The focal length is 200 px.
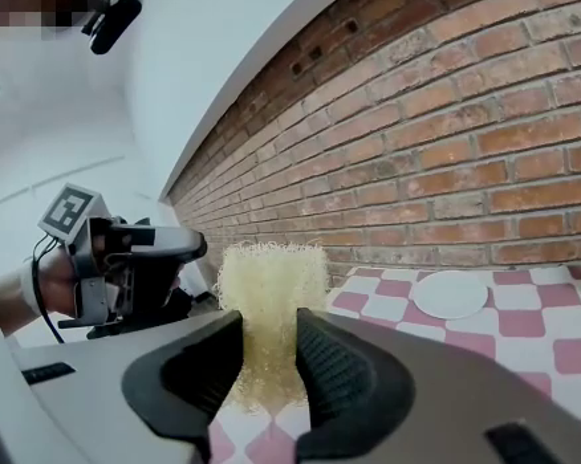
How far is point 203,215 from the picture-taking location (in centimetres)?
153.4

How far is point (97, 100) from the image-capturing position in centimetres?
156.1

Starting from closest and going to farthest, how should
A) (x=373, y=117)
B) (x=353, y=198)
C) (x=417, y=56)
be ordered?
(x=417, y=56) → (x=373, y=117) → (x=353, y=198)

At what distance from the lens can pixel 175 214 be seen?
90.57 inches

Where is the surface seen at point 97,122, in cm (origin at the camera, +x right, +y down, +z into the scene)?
(-239.6, -133.2, 161.9)

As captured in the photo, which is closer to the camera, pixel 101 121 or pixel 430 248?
pixel 430 248

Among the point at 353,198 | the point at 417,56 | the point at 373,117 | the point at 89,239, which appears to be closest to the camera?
the point at 89,239

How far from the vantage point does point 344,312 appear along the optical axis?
1.539 ft

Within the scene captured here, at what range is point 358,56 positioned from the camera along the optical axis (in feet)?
1.227

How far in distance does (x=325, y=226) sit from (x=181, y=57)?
0.958 metres

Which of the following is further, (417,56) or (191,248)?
(417,56)

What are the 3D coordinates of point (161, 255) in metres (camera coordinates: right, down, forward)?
(-0.137, 0.027, 0.189)

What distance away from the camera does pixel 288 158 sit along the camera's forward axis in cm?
67.1

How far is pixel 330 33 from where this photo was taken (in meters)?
0.379

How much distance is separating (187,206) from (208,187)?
69.1 cm

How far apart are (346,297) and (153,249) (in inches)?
18.41

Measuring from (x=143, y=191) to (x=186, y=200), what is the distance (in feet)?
3.057

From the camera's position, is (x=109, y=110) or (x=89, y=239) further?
(x=109, y=110)

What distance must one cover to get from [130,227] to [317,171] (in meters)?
0.540

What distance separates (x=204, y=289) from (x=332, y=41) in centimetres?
261.0

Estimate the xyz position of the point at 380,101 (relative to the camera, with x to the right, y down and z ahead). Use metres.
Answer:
(0.218, -0.301, 0.401)

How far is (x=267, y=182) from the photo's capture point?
31.69 inches

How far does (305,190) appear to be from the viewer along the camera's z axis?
2.229ft
